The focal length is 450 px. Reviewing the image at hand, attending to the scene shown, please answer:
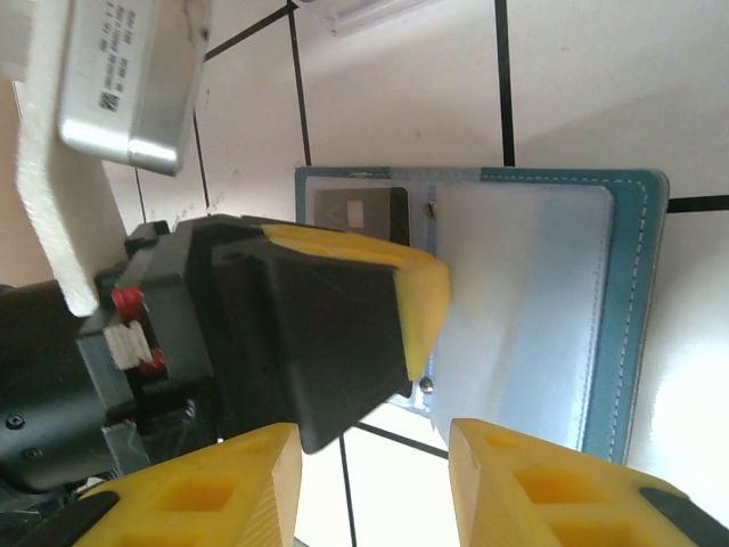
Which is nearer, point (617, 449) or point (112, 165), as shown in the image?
point (617, 449)

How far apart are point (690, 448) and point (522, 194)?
90mm

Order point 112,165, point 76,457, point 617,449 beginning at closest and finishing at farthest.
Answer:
point 76,457 < point 617,449 < point 112,165

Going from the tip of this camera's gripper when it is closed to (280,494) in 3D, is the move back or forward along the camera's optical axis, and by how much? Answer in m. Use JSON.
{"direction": "back", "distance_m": 0.017}

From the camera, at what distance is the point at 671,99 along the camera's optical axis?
0.384 ft

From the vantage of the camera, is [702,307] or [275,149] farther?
[275,149]

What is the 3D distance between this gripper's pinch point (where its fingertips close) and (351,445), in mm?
152

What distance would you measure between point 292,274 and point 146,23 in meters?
0.060

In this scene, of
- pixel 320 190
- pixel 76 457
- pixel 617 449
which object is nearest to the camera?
pixel 76 457

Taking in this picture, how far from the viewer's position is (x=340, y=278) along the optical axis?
116 mm

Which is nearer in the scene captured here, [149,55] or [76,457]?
[149,55]

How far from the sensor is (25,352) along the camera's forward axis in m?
0.106

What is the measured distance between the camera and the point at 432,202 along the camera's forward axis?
17.2cm

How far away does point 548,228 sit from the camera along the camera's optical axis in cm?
14.5

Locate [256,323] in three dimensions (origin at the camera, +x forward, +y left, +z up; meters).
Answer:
(0.116, 0.028, -0.012)

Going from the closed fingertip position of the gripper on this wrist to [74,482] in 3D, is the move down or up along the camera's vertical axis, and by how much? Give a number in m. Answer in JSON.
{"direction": "down", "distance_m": 0.022}

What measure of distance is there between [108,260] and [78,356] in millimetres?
25

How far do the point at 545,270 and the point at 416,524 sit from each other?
0.142 m

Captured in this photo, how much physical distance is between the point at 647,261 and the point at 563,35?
0.230 feet

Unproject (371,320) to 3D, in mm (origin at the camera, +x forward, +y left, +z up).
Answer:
(122, -2, -11)

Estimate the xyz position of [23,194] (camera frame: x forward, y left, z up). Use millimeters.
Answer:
(89, 68, 17)

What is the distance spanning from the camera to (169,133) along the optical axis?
0.095 metres

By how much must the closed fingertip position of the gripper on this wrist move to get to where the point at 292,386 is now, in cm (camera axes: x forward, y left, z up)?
(2.6, 2.1, 0.6)

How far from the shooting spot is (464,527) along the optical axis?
0.267ft

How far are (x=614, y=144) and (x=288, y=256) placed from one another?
0.320ft

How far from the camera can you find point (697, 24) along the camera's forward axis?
0.364ft

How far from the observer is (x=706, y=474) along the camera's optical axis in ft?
0.420
